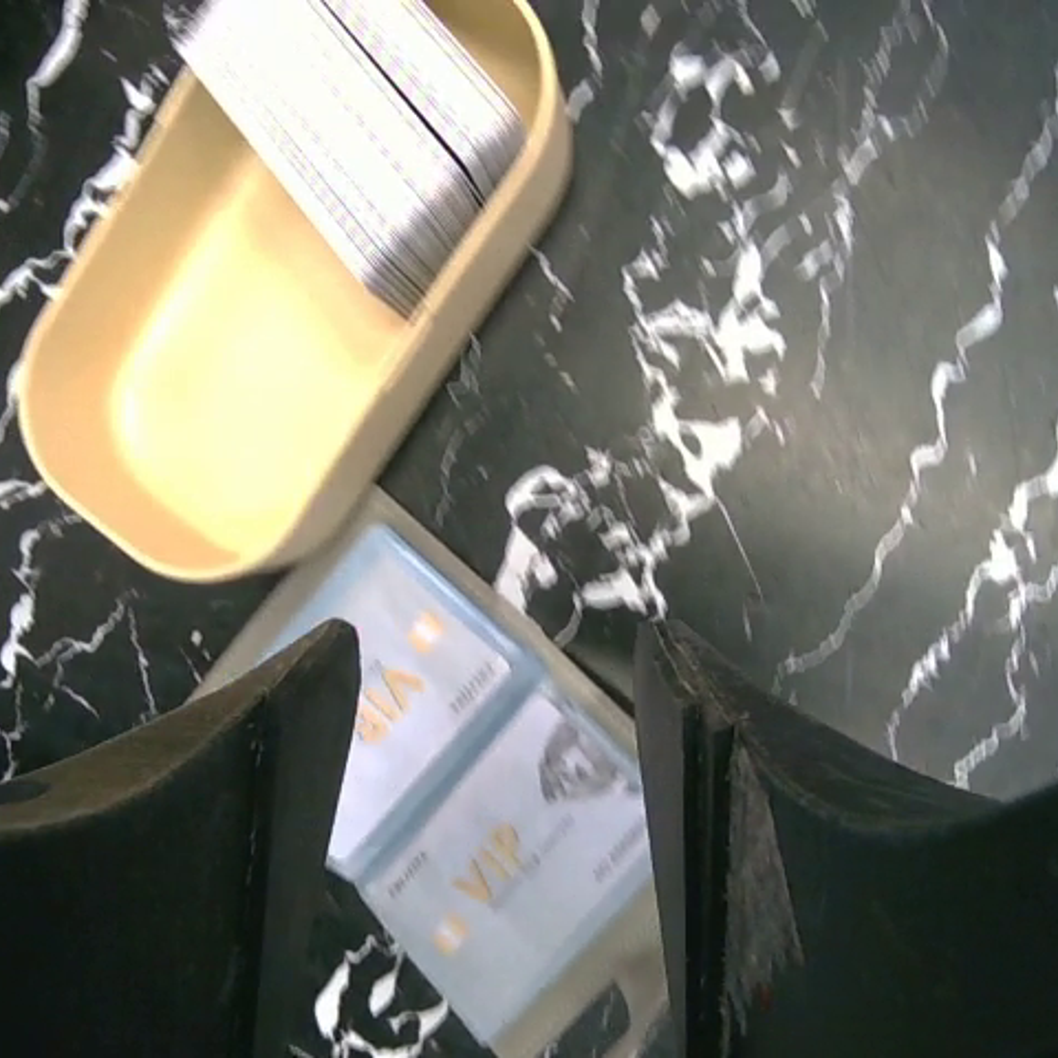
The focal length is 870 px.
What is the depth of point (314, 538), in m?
0.258
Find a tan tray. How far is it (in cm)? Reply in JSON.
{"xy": [219, 384], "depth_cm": 28.4}
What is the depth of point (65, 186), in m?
0.301
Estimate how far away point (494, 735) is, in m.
0.260
